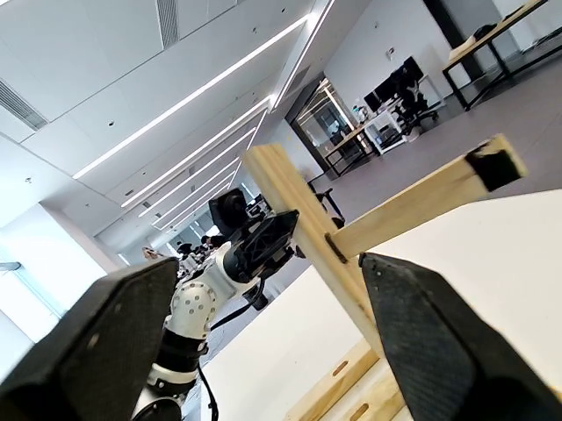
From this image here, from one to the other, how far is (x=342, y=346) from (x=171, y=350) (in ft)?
0.90

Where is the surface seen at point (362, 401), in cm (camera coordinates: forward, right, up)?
(33.1, 10.7, -20.6)

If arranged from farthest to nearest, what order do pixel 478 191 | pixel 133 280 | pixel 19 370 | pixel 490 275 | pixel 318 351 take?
1. pixel 318 351
2. pixel 490 275
3. pixel 478 191
4. pixel 133 280
5. pixel 19 370

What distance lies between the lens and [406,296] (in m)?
0.07

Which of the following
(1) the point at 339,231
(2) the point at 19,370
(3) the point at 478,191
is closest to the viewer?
(2) the point at 19,370

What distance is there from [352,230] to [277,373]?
39.2cm

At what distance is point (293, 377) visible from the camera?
47.8 cm

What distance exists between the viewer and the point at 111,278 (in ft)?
0.23

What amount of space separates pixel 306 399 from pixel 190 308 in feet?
0.68

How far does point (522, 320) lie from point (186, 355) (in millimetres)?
386

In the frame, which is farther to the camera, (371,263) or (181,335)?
(181,335)

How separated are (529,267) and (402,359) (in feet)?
1.21

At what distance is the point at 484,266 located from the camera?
378mm

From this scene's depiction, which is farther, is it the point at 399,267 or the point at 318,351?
the point at 318,351

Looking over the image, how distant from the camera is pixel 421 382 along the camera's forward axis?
0.222ft

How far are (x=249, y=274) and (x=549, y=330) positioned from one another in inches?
12.03

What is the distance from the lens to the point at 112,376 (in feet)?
0.20

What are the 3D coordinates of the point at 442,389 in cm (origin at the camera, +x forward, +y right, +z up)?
(6.0, 3.8, -3.5)

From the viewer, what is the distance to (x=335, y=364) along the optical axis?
1.400 feet

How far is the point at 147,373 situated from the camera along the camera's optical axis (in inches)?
3.03

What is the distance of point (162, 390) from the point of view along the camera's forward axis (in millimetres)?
328

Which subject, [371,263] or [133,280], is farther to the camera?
[371,263]

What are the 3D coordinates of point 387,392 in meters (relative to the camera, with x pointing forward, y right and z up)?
(0.318, 0.133, -0.188)
